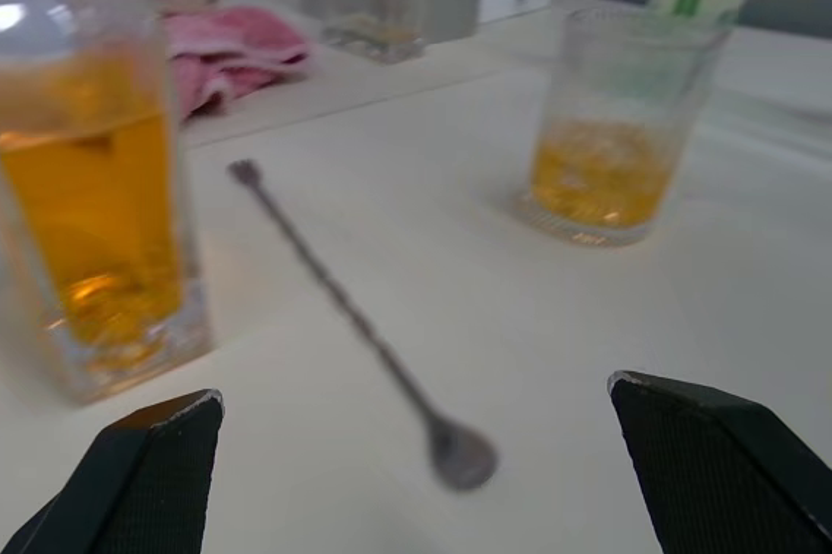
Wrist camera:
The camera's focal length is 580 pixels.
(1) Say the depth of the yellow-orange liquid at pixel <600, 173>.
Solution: around 271 millimetres
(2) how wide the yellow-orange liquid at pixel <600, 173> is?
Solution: around 64 millimetres
